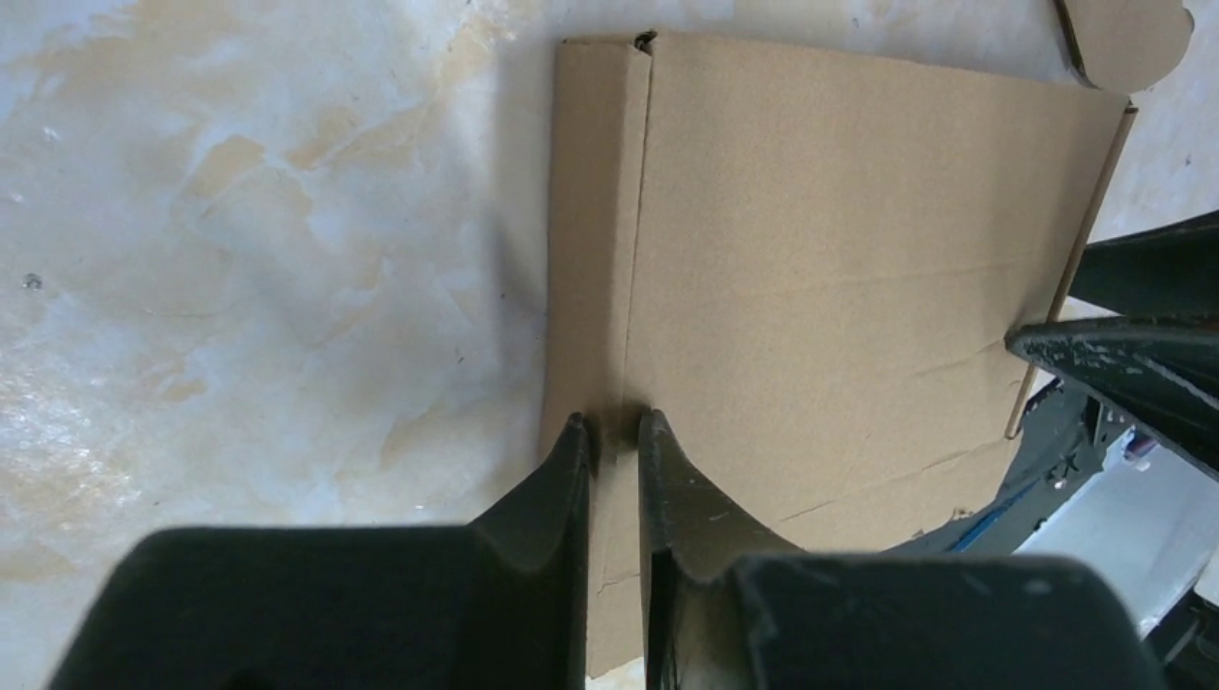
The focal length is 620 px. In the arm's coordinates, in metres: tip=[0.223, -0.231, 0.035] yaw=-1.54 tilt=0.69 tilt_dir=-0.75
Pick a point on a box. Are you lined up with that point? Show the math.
Box: at (822, 207)
Where the gripper would land if it went straight down: (619, 425)
Error right in the image ≈ 0.058 m
Error up in the image ≈ 0.047 m
Image right, in the arm's axes = (cos(yaw), sin(yaw)) = (cos(-1.54), sin(-1.54)) = (0.031, -1.000)
Image up, in the arm's axes = (-sin(yaw), cos(yaw)) = (1.000, 0.031)
Move = error right × image right + error up × image up = 0.058 × (0.031, -1.000) + 0.047 × (1.000, 0.031) = (0.049, -0.057) m
Target = tip + move = (0.223, -0.231) + (0.049, -0.057) = (0.272, -0.288) m
Length of the move = √(0.049² + (-0.057)²) = 0.075 m
Lined up (within 0.02 m)? 0.075 ≥ 0.02, so no
